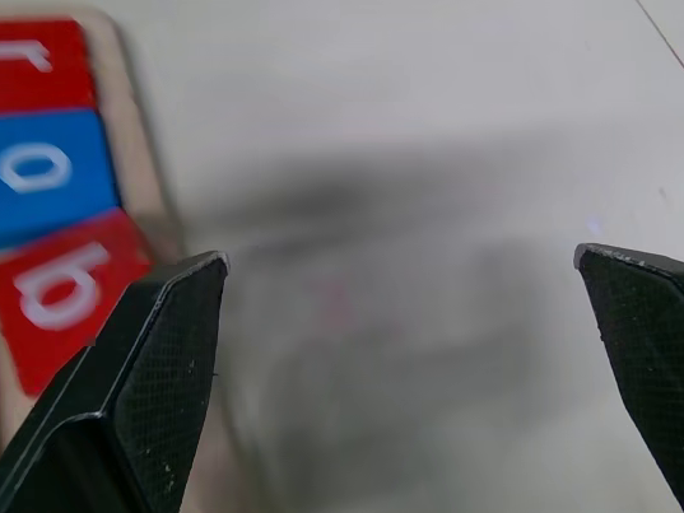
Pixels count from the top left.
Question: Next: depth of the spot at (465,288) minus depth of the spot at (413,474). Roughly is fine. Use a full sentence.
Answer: Depth-wise, the spot at (465,288) exceeds the spot at (413,474) by 24mm.

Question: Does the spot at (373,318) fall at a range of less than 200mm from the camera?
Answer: Yes.

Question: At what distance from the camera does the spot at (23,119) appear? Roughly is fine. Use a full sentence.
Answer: In this image, the depth of the spot at (23,119) is roughly 123mm.

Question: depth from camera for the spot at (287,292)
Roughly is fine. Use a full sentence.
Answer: The spot at (287,292) lies at roughly 141mm from the camera.

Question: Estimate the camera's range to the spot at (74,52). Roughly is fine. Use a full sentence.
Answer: The scene depth at the spot at (74,52) is 140mm.

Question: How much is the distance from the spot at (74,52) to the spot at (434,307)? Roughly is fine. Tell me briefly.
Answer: Straight-line distance, the spot at (74,52) to the spot at (434,307): 128mm.

